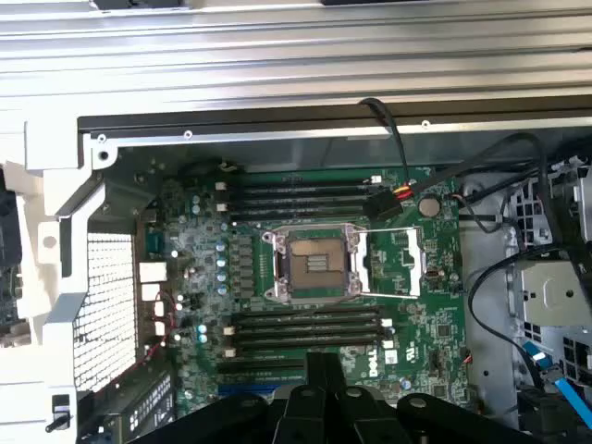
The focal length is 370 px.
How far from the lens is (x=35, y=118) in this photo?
0.686 feet

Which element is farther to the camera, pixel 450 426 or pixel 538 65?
pixel 538 65

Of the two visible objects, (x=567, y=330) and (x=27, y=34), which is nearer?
(x=567, y=330)

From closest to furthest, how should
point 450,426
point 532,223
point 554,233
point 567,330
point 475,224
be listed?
point 450,426
point 554,233
point 567,330
point 532,223
point 475,224

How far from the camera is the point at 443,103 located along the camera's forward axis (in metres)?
0.213

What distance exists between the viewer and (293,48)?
38.6 cm

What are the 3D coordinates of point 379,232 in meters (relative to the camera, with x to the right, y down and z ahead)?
(0.084, 0.006, 0.362)

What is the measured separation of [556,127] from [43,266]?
44.8cm

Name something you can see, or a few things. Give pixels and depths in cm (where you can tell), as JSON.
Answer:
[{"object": "green motherboard", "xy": [416, 315], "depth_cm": 35.9}, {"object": "black cable", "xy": [398, 141]}]

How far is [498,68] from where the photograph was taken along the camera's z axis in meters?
0.387

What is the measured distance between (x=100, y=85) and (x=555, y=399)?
50.9 centimetres

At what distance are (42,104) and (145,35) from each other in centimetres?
13.1

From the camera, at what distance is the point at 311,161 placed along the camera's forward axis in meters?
0.326

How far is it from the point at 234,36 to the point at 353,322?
322 millimetres

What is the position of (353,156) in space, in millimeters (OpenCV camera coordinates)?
(50, -60, 312)

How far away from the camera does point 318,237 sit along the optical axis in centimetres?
36.0

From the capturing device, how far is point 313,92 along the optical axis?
380mm

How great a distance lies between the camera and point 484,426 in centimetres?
8.9
